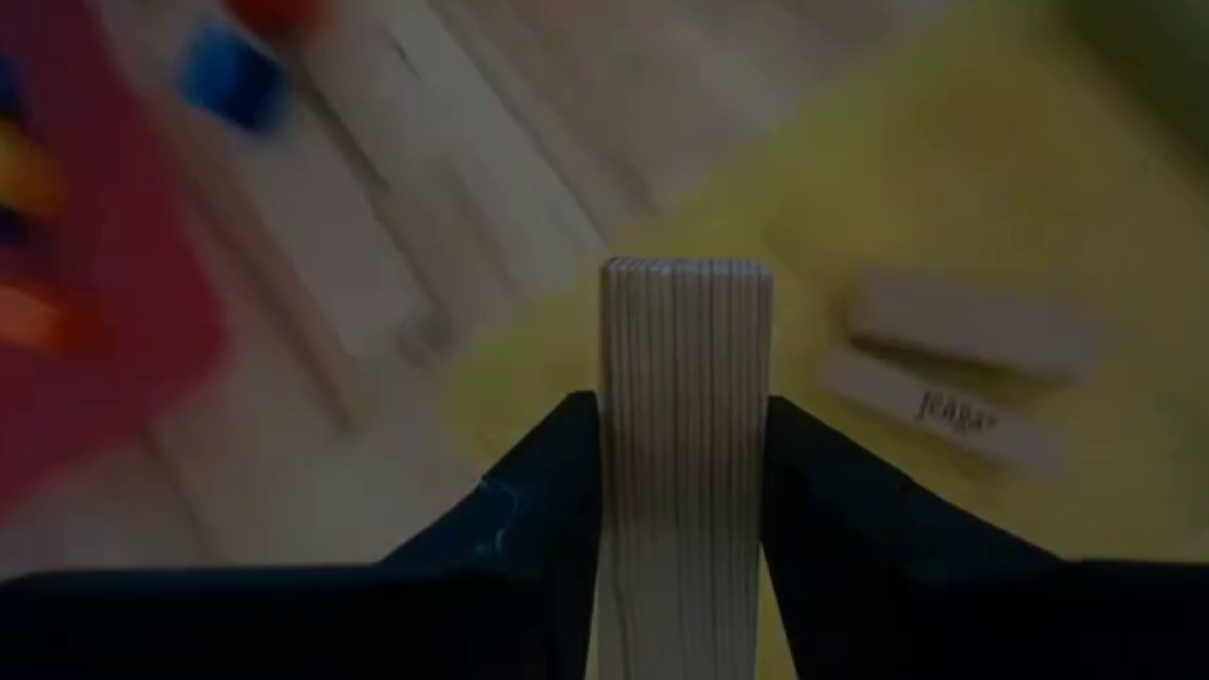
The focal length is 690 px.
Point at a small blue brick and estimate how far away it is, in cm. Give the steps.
Pixel: (235, 81)
Edges: (218, 115), (253, 46)
Apparent size = √((253 − 218)² + (115 − 46)²) = 77 px
Physical size ≈ 3.2 cm
Depth = focal length × physical size / apparent size = 690 × 3.2 / 77 = 28.7 cm
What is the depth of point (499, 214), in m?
0.276
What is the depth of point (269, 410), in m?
0.284
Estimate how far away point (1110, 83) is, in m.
0.235
